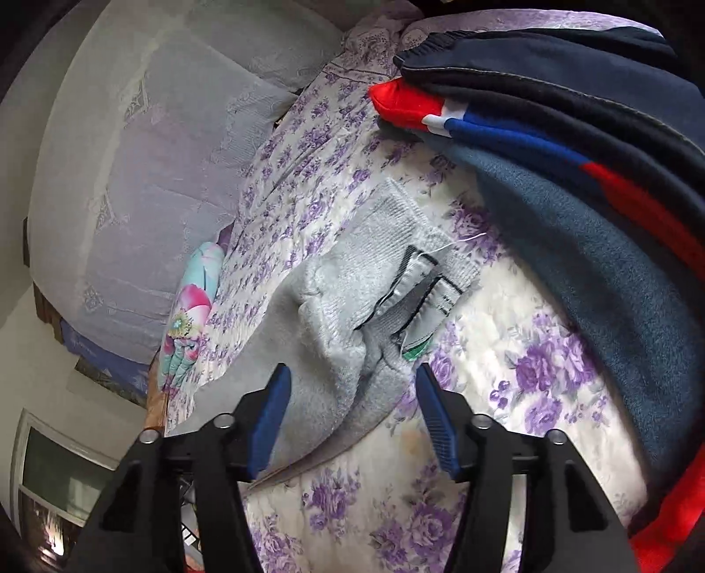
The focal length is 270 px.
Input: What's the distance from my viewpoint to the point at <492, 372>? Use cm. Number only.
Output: 10.9
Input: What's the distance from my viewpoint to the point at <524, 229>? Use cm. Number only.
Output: 11.1
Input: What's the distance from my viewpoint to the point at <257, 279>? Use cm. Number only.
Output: 49.6
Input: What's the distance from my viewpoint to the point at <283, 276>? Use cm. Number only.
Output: 38.2
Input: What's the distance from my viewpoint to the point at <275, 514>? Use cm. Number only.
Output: 17.4
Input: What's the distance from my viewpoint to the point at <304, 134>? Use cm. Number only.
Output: 58.4
